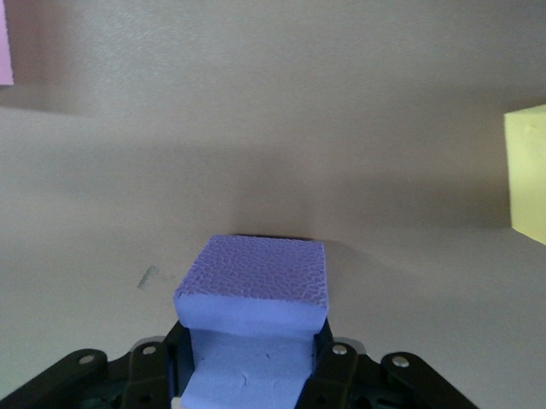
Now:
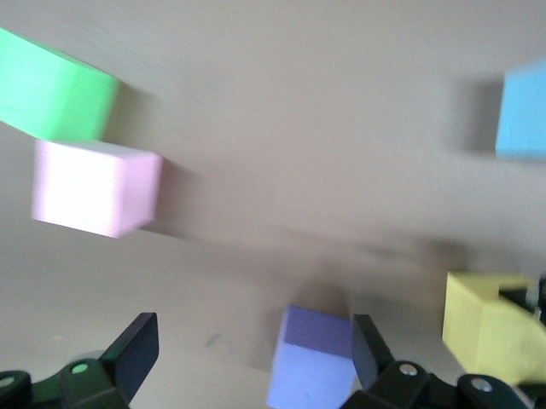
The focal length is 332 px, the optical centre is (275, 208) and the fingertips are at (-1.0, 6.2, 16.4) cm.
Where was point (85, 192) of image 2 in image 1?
out of view
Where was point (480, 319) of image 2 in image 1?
out of view
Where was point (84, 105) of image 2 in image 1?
out of view
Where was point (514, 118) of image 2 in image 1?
out of view
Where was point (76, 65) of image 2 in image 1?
out of view
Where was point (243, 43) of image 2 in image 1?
out of view
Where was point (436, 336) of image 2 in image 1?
[499, 231]
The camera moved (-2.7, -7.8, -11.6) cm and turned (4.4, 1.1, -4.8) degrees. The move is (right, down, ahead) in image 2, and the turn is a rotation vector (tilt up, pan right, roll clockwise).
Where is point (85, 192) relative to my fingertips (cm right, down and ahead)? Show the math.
In image 1: out of view, so can't triangulate
Estimated depth ≈ 23.3 cm
Right of the camera ≈ -13.5 cm
Down from the camera ≈ -1.1 cm
Offset = (right, down, depth) - fingertips = (-13.5, -1.1, 23.3) - (-1.0, 6.2, 16.4) = (-12.5, -7.3, 6.9) cm
Between the fingers? no
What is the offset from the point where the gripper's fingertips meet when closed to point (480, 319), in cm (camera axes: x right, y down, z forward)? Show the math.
In image 1: out of view, so can't triangulate
Estimated depth ≈ 22.4 cm
Right of the camera ≈ 14.0 cm
Down from the camera ≈ 7.7 cm
Offset = (right, down, depth) - fingertips = (14.0, 7.7, 22.4) - (-1.0, 6.2, 16.4) = (15.0, 1.5, 6.0) cm
Between the fingers? no
